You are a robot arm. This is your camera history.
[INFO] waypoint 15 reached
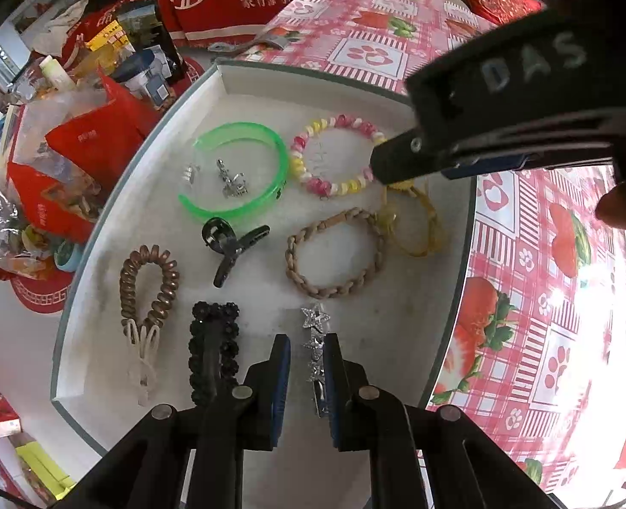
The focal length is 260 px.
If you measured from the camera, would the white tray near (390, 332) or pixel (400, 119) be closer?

the white tray near (390, 332)

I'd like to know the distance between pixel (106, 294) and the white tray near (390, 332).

191 mm

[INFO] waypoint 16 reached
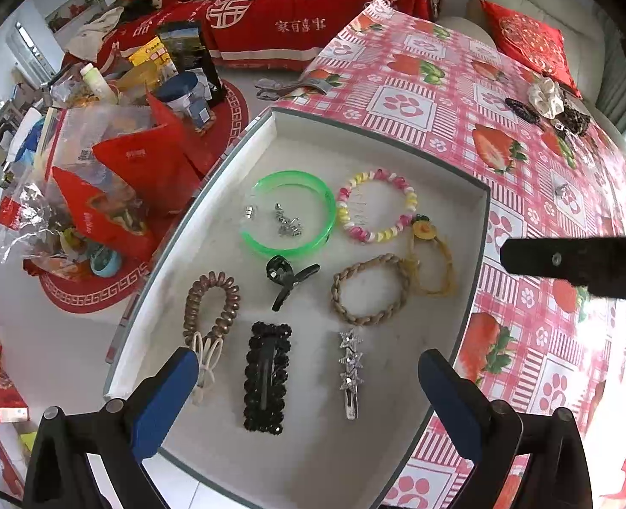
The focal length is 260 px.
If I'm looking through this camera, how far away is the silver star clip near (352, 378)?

163 mm

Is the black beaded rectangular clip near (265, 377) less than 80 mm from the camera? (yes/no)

no

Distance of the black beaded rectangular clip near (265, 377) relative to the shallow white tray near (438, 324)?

131 mm

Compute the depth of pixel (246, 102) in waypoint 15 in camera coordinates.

189 mm

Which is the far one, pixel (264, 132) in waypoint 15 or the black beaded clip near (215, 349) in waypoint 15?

pixel (264, 132) in waypoint 15

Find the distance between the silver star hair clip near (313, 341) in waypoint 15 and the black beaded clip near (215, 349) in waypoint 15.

54 mm

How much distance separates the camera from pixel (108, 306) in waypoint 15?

142 mm

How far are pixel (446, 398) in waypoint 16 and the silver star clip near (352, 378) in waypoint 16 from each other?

94 mm

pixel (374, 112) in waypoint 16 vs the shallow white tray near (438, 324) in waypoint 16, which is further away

pixel (374, 112) in waypoint 16

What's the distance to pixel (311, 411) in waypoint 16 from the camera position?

159 mm

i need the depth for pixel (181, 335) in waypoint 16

181 mm

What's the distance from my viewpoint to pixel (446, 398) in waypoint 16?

77 mm

